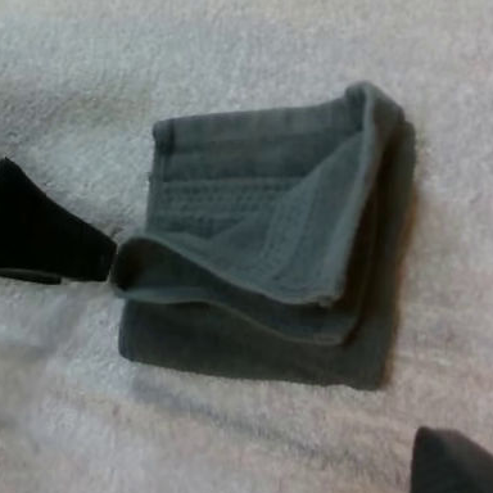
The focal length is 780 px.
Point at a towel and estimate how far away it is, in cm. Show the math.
Position in the image: (258, 272)
Opposite edges: (242, 377), (277, 109)
Apparent size = √((277 - 242)² + (377 - 109)²) = 270 px
Real size ≈ 15.0 cm
Depth = focal length × real size / apparent size = 780 × 15.0 / 270 = 43.3 cm
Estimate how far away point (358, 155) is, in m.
0.40
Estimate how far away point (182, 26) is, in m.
0.49
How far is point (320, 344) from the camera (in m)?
0.39
